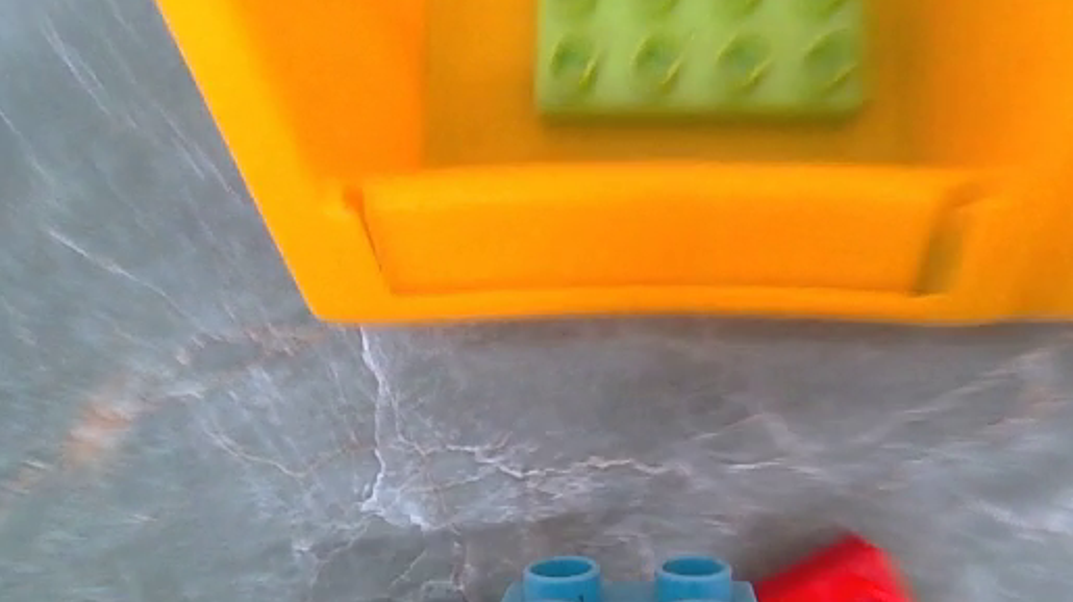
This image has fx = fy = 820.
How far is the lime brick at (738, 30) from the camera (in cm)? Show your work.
Physical size ≈ 6.4 cm
Opposite edges: (535, 34), (866, 29)
Apparent size = √((866 − 535)² + (34 − 29)²) = 331 px
Distance from the camera = focal length × physical size ÷ apparent size = 820 × 6.4 ÷ 331 = 15.9 cm
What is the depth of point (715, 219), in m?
0.125
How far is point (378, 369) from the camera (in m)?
0.170
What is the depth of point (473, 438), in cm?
16.9
